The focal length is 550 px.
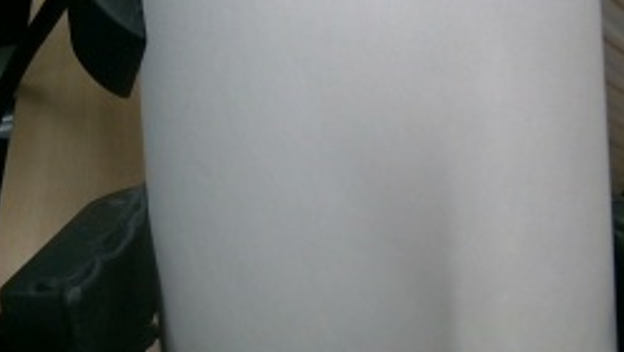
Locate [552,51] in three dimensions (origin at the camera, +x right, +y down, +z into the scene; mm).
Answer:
(29, -15, 67)

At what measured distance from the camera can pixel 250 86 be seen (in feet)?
0.211

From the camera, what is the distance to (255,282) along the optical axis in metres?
0.064

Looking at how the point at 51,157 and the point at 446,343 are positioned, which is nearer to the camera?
the point at 446,343

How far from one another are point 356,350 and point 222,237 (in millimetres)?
21

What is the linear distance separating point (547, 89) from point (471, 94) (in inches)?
0.45

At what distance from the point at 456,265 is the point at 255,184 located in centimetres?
2.5

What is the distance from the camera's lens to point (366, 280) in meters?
0.062

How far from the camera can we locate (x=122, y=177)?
0.299 meters

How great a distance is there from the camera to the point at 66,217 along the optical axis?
28.4cm

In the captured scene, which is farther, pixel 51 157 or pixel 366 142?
pixel 51 157

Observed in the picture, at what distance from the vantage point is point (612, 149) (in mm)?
210

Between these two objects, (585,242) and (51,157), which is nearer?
(585,242)

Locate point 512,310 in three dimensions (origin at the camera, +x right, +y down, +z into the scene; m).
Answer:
(0.023, 0.016, 0.063)

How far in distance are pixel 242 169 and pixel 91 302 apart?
0.025 metres

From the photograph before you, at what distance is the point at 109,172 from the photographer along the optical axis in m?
0.302

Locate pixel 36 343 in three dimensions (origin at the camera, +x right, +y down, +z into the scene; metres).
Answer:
(-0.033, 0.020, 0.064)

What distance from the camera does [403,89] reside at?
0.200 feet

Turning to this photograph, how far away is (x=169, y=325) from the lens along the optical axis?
2.98 inches

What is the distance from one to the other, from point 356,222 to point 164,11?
39 millimetres

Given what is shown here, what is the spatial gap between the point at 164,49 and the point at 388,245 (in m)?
0.039
